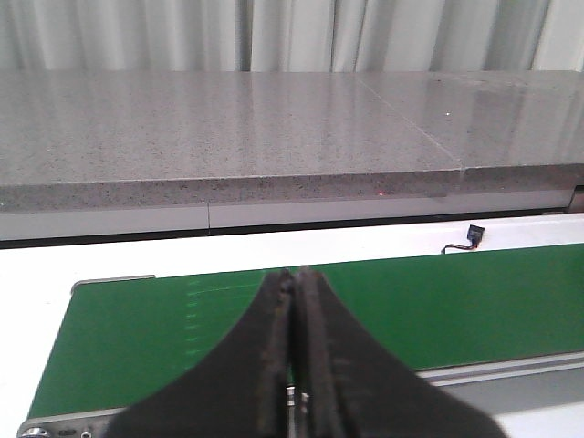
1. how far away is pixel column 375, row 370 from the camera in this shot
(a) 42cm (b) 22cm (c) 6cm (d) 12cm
c
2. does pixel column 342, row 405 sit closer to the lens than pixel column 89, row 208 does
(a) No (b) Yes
b
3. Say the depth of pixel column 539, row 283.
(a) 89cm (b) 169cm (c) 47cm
c
